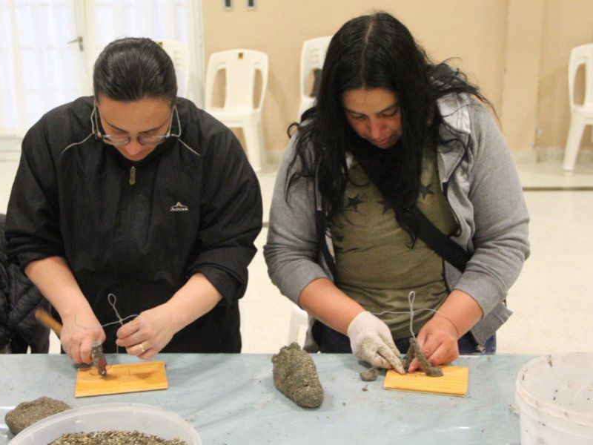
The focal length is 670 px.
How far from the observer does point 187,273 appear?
150 centimetres

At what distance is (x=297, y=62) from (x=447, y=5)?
129cm

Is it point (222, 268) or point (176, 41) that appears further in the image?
point (176, 41)

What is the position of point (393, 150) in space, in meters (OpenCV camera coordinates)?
(0.21, -0.16, 1.49)

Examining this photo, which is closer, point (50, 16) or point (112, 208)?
point (112, 208)

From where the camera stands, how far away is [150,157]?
1409mm

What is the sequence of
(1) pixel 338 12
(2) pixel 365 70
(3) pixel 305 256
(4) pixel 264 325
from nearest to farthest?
(2) pixel 365 70 < (3) pixel 305 256 < (4) pixel 264 325 < (1) pixel 338 12

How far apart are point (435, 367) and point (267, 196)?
3569 millimetres

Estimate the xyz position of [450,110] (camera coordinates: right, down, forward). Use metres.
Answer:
(0.33, -0.24, 1.47)

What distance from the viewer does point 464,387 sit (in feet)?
4.13

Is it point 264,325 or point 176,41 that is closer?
point 264,325

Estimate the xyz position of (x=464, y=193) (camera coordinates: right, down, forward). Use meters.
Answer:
(0.36, -0.06, 1.45)

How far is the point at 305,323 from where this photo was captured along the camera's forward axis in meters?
2.20

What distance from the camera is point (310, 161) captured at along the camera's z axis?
1.52m

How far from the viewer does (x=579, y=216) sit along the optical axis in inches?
166

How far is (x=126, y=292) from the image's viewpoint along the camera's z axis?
1494 millimetres

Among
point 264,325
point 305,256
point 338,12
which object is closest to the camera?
point 305,256

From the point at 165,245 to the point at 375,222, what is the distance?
470 mm

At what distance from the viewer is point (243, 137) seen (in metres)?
5.89

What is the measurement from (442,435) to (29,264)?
3.01ft

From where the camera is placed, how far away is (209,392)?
128cm

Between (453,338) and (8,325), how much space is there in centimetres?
123

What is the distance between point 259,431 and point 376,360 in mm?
286
